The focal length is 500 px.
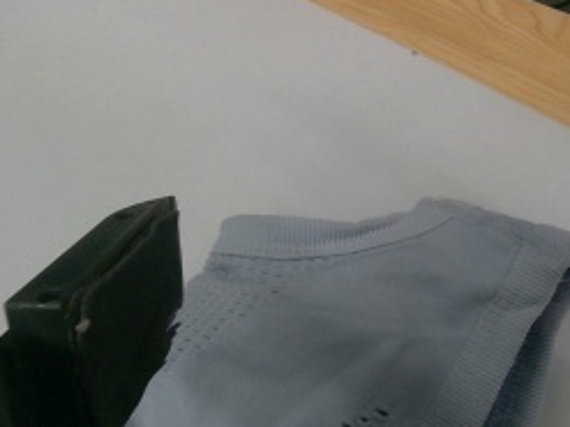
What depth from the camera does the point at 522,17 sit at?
29.0 centimetres

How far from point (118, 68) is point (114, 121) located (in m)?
0.041

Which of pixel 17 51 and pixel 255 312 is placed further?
pixel 17 51

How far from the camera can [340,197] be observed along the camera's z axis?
0.226 meters

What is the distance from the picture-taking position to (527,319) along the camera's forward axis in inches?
6.70

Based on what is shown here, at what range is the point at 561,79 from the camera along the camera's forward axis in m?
0.260

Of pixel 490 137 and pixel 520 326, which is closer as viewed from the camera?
pixel 520 326

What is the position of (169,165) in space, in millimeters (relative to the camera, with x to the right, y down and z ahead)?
(-56, -24, 253)

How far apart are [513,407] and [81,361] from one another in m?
0.151

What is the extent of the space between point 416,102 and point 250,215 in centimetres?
10.2

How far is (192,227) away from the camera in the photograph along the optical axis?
9.13 inches

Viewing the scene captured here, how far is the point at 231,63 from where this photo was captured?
0.283 meters

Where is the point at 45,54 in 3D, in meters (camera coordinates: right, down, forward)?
(-0.146, -0.098, 0.316)

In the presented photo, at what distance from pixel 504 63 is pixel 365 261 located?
16.1 centimetres

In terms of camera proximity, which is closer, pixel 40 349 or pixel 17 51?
pixel 40 349

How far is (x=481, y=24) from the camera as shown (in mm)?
292

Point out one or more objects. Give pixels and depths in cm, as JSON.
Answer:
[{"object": "ribbed hem", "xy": [386, 231], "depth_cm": 20.1}]

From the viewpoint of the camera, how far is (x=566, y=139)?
0.725 ft
